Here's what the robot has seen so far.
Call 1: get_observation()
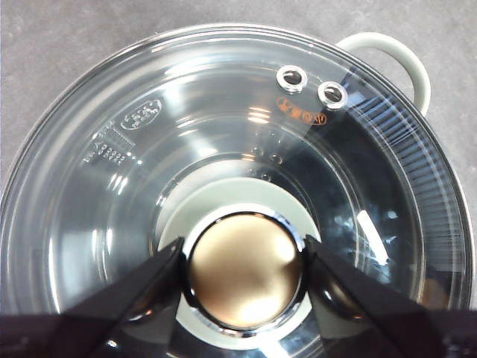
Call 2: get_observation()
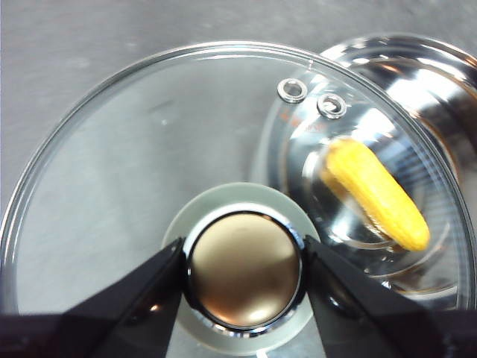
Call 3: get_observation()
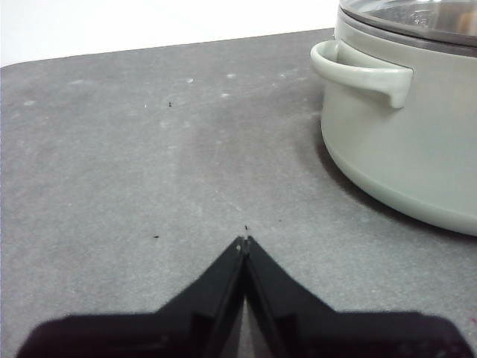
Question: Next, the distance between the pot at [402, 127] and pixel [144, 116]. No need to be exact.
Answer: Approximately 0.32 m.

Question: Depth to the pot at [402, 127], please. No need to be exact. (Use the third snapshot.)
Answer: Approximately 0.22 m.

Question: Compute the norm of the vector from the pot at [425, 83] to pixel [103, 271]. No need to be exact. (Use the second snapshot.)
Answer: Approximately 0.39 m.

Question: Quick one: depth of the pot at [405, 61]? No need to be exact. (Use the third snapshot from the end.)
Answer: Approximately 0.20 m.

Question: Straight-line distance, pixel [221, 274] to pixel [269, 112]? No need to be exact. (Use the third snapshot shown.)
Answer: Approximately 0.35 m.

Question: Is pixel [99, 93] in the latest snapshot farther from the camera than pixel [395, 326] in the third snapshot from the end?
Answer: Yes.

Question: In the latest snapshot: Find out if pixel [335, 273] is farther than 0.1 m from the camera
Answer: Yes.

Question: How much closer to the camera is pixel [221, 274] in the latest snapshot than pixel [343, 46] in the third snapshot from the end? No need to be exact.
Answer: 0.11 m.

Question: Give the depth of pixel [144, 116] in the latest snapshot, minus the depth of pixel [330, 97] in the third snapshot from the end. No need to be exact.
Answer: 0.24 m.

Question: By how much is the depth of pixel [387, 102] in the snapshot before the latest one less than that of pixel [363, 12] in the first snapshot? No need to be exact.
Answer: 0.13 m.

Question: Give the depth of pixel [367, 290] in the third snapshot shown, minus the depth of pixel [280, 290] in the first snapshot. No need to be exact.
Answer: 0.10 m.

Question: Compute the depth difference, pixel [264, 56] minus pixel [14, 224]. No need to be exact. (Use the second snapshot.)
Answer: Approximately 0.05 m.

